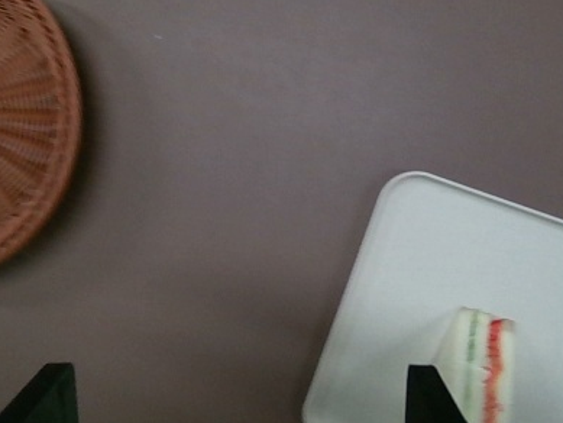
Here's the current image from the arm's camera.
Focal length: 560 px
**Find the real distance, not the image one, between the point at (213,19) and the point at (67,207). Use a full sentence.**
The point at (67,207) lies at a distance from the point at (213,19) of about 0.224 meters.

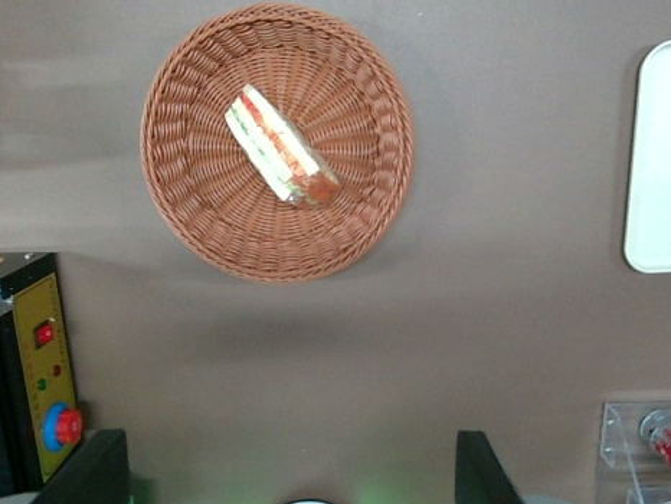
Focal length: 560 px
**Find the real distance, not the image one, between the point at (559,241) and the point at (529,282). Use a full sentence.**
The point at (529,282) lies at a distance from the point at (559,241) of about 0.062 meters.

